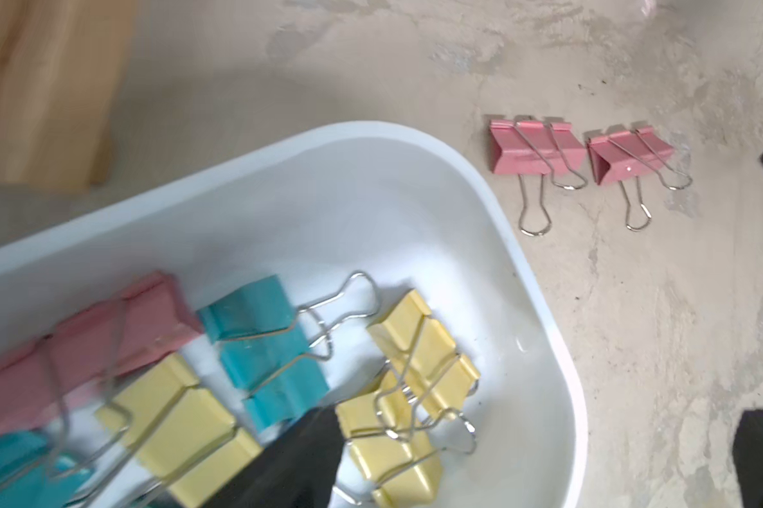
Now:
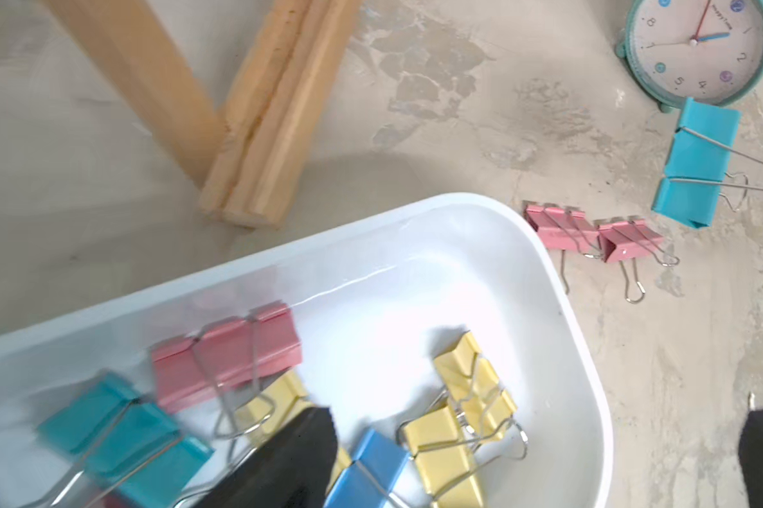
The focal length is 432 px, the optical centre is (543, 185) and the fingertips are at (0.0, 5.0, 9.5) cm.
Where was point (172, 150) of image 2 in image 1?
out of view
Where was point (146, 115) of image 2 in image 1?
out of view
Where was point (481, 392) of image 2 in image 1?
[424, 368]
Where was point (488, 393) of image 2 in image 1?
[436, 366]
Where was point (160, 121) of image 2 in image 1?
out of view
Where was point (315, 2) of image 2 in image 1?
out of view
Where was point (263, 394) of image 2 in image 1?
[115, 400]
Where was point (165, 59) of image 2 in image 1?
out of view
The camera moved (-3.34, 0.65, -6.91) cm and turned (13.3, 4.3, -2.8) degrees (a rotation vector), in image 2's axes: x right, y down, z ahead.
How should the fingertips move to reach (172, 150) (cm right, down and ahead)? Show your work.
Same point in image 1: out of view, so can't triangulate
Depth by eye ≈ 16.4 cm
Right of the camera = (x - centre x) × depth / focal length = (172 - 543) × 16.4 / 432 = -14.1 cm
Down from the camera = (y - centre y) × depth / focal length = (150 - 185) × 16.4 / 432 = -1.3 cm
Offset = (right, down, depth) - fingertips = (-14.1, -1.3, 16.4) - (0.0, 5.0, 9.5) = (-14.1, -6.3, 6.9) cm
Between the fingers? no
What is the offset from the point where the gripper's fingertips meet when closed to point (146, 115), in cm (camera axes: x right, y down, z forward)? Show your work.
Same point in image 1: out of view, so can't triangulate
Depth by eye ≈ 14.9 cm
Right of the camera = (x - centre x) × depth / focal length = (146 - 543) × 14.9 / 432 = -13.7 cm
Down from the camera = (y - centre y) × depth / focal length = (115 - 185) × 14.9 / 432 = -2.4 cm
Offset = (right, down, depth) - fingertips = (-13.7, -2.4, 14.9) - (0.0, 5.0, 9.5) = (-13.7, -7.4, 5.4) cm
Between the fingers? no
